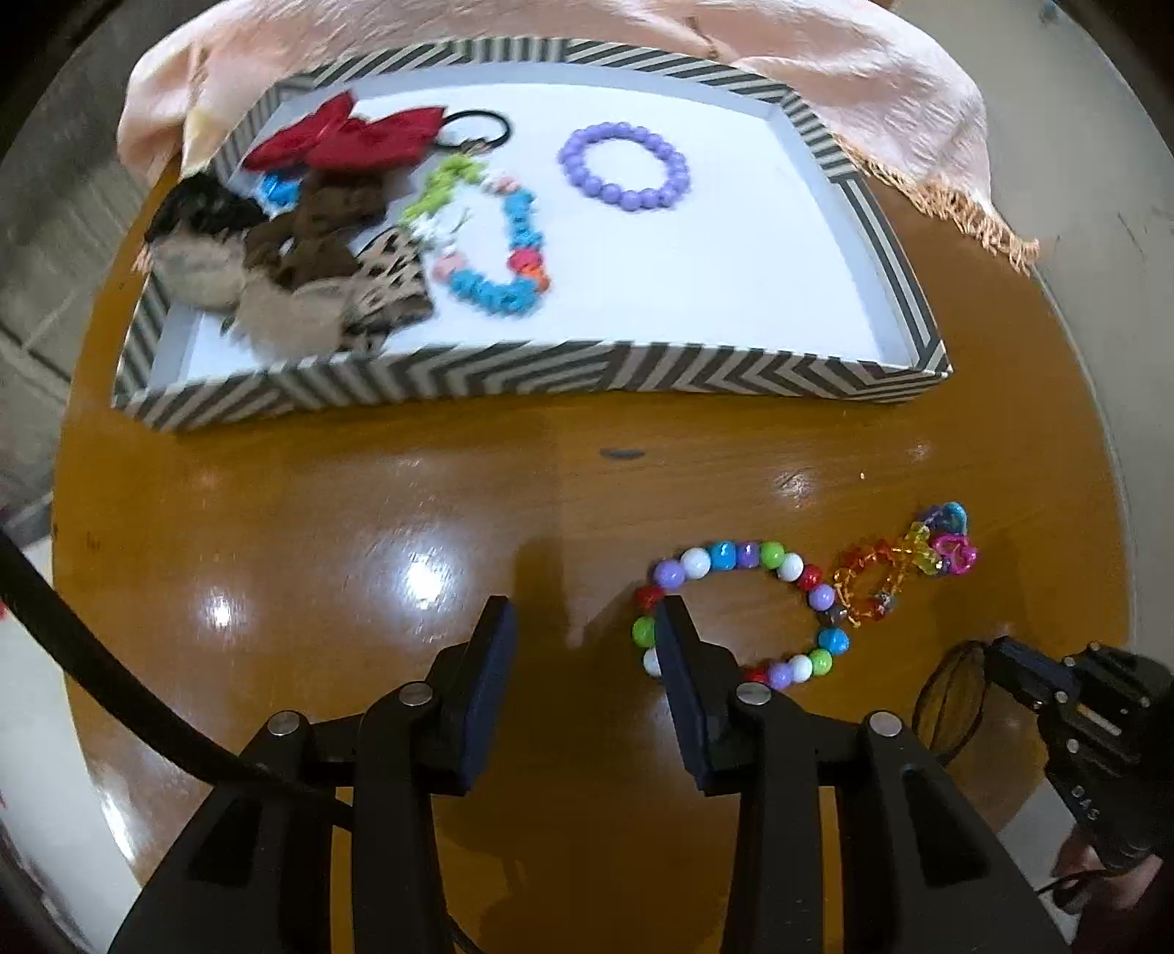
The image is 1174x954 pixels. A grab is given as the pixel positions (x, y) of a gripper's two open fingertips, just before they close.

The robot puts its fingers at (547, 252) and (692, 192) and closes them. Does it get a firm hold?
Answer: No

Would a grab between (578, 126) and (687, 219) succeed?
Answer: Yes

